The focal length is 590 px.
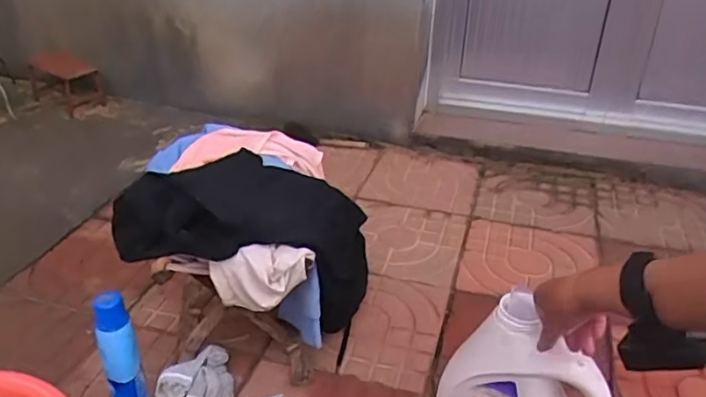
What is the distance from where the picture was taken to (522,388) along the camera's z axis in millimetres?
733

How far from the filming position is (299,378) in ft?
3.265

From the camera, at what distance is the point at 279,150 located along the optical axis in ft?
3.347

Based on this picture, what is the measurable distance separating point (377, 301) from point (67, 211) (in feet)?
2.565

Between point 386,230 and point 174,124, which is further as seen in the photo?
point 174,124

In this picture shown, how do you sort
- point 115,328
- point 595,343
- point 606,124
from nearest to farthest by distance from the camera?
point 595,343
point 115,328
point 606,124

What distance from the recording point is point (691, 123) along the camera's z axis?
1705 millimetres

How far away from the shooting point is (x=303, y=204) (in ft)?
2.890

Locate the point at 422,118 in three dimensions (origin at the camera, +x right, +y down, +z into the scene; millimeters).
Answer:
(214, -247, 1823)

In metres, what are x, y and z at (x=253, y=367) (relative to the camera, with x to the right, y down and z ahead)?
(-0.173, 0.292, 1.014)

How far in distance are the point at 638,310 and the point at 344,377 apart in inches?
23.06

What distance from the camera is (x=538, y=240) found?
1.384m

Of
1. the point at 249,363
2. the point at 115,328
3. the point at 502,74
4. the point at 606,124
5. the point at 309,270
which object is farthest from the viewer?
the point at 502,74

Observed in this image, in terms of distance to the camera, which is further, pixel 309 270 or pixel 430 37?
pixel 430 37

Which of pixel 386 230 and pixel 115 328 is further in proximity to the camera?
pixel 386 230

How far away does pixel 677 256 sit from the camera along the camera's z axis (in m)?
1.332

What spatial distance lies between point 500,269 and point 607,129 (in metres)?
0.705

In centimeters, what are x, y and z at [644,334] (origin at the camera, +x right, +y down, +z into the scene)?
(26.2, 12.2, 53.7)

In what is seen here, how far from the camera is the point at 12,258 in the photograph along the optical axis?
1222mm

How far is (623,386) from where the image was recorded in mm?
967

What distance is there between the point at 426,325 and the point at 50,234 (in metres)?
0.858

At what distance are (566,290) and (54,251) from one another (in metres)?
1.104

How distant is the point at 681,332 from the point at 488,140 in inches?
49.73
